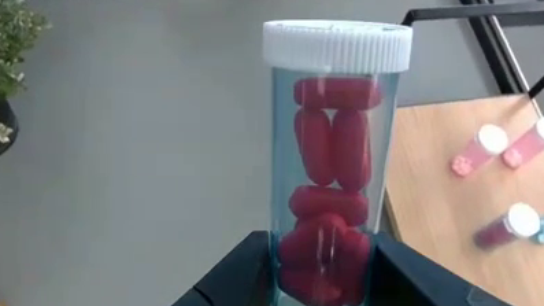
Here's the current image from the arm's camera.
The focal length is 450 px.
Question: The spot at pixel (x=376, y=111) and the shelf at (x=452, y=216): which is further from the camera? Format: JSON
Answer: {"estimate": "shelf at (x=452, y=216)"}

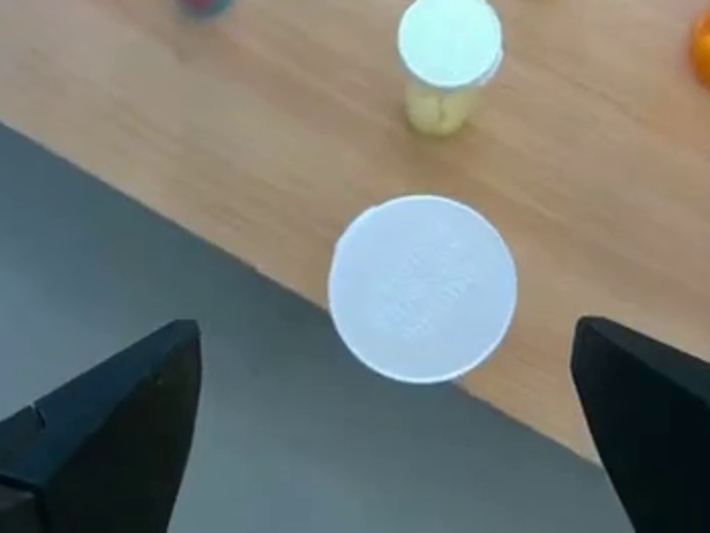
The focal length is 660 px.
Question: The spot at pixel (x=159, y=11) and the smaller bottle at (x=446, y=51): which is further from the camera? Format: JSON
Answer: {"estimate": "spot at pixel (x=159, y=11)"}

